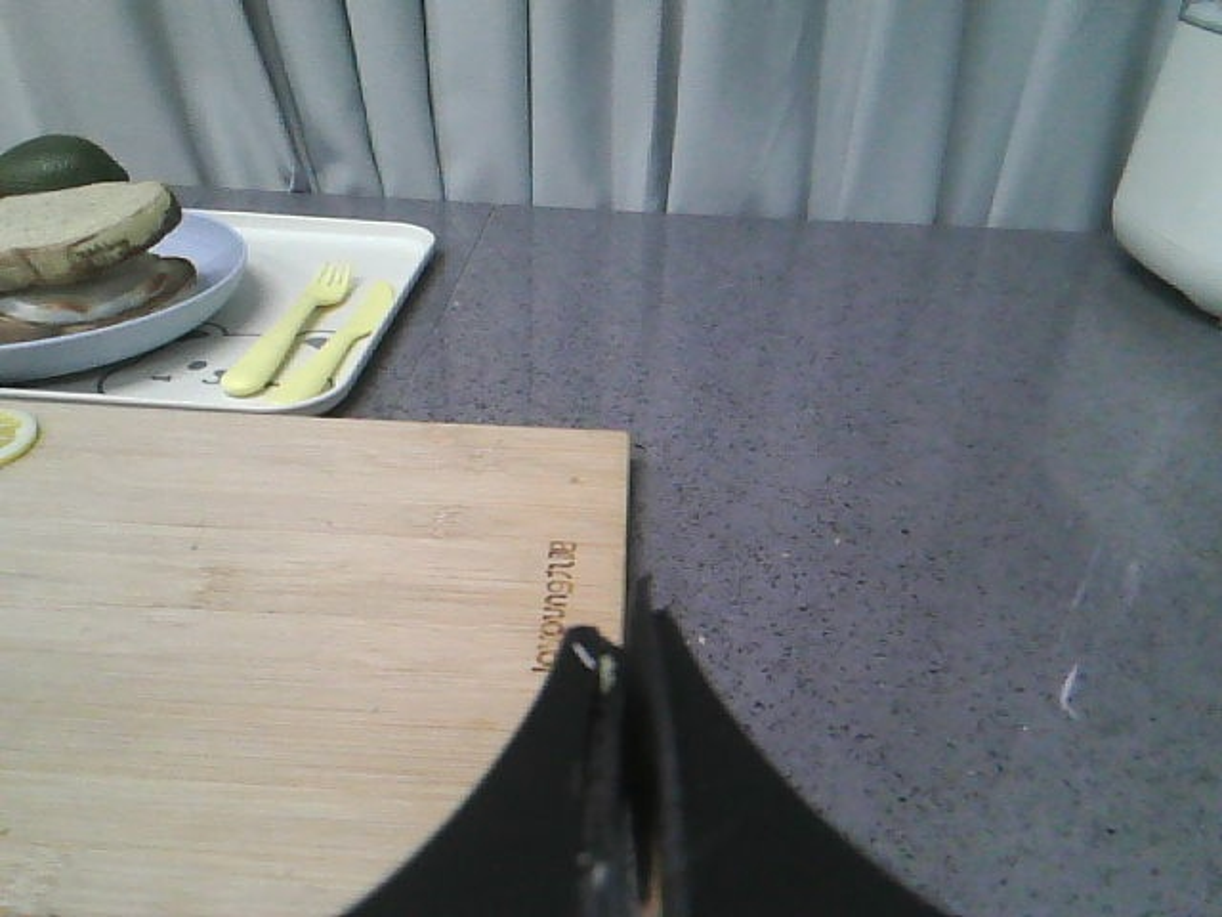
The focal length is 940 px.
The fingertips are 15.0cm off the work surface.
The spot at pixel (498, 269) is 0.0cm above the work surface.
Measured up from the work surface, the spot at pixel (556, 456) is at 1.7cm.
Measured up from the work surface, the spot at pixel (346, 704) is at 1.6cm.
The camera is 23.8cm above the work surface.
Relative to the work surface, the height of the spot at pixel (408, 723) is 1.7cm.
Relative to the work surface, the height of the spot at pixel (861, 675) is 0.0cm.
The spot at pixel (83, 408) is 1.7cm above the work surface.
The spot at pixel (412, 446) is 1.7cm above the work surface.
